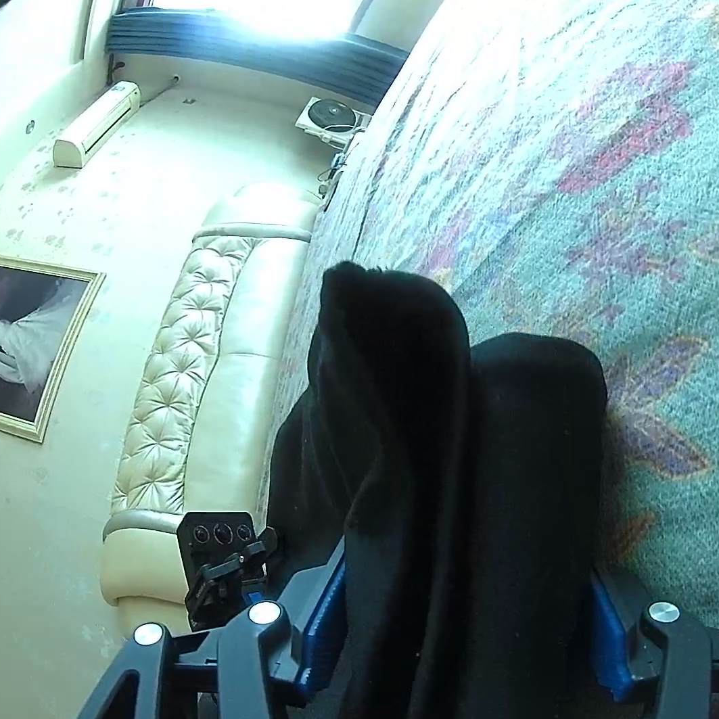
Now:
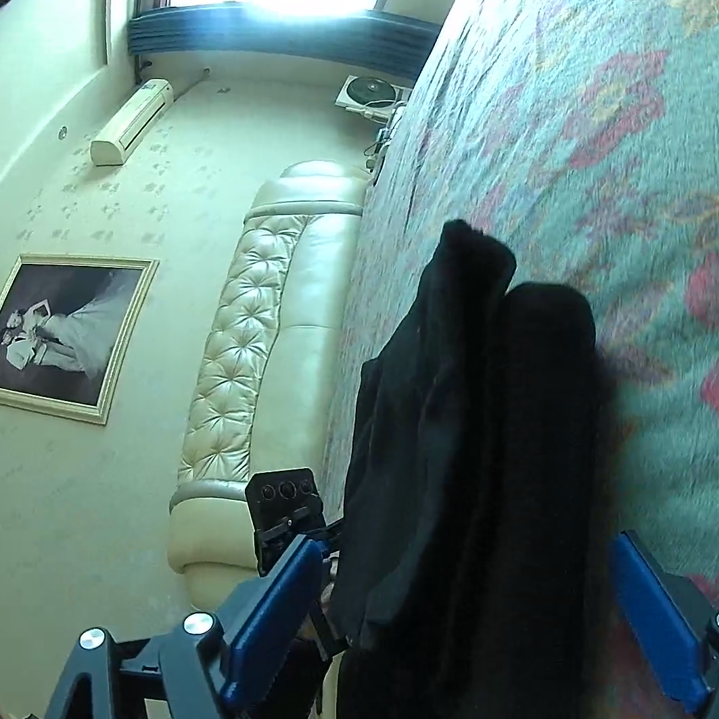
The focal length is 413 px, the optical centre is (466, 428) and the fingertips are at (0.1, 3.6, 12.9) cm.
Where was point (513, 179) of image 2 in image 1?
[482, 203]
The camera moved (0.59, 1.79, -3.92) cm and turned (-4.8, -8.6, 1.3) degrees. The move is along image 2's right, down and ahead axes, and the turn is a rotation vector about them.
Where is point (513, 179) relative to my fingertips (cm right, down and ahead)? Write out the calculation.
In image 1: (482, 203)
Lens distortion: too large to triangulate
Estimated depth ≈ 24.1 cm
Right of the camera ≈ 3.1 cm
Down from the camera ≈ -16.7 cm
Offset = (right, down, depth) - fingertips = (3.1, -16.7, 24.1) - (0.1, 3.6, 12.9) = (3.0, -20.3, 11.2) cm
Would closing now pinch that exact spot? no
